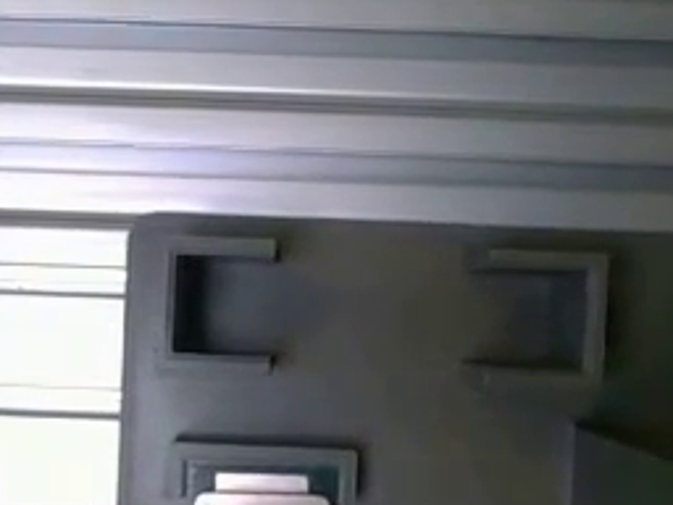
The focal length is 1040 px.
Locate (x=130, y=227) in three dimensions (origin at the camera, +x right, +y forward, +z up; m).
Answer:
(-0.067, 0.334, 0.008)

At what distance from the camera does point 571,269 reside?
0.975 ft

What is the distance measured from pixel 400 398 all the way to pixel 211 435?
0.200ft

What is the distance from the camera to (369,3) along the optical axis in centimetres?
34.2

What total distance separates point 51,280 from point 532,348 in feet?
0.51

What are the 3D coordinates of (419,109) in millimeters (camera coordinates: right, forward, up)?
(26, 341, 45)

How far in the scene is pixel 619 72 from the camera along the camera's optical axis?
345 millimetres

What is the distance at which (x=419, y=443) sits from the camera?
0.33m

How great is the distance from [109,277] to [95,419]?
0.152 ft

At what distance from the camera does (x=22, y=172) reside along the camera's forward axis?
1.092 feet

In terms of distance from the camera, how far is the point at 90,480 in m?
0.33

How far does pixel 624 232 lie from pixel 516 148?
1.70 inches

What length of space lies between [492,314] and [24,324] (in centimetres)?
15.0

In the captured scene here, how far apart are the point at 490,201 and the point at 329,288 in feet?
0.19

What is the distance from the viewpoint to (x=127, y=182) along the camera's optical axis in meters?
0.33

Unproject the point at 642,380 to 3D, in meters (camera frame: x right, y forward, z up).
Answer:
(0.097, 0.334, -0.041)

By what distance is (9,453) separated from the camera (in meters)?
0.33

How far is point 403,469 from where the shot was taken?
32.7cm
